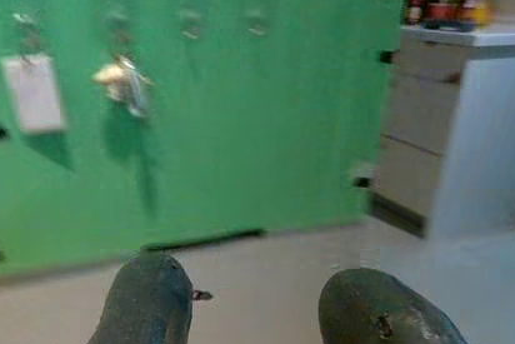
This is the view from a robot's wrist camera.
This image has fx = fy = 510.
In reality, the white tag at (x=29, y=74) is 1.8 inches wide.
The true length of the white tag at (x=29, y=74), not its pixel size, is 2.9 inches.
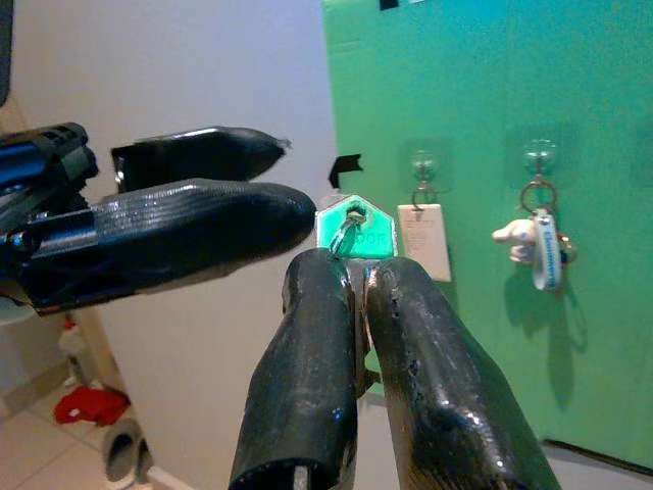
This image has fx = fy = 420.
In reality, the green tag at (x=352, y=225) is 0.8 inches wide.
